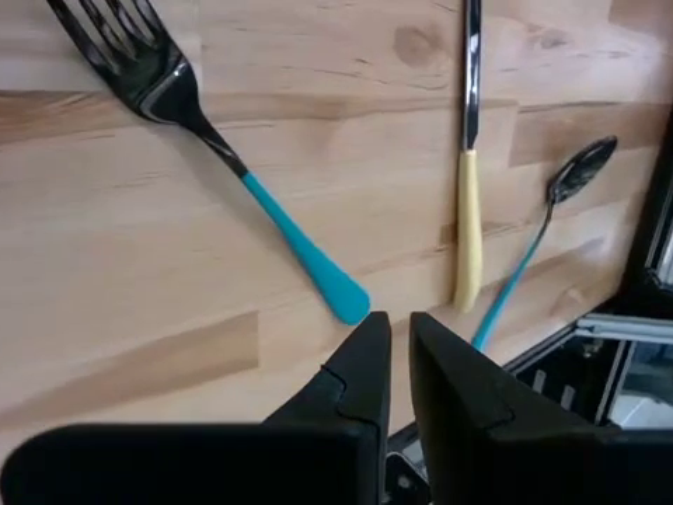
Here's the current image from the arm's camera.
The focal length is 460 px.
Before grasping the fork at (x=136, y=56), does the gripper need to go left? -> Yes.
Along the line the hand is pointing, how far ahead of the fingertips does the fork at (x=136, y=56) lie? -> 60 mm.
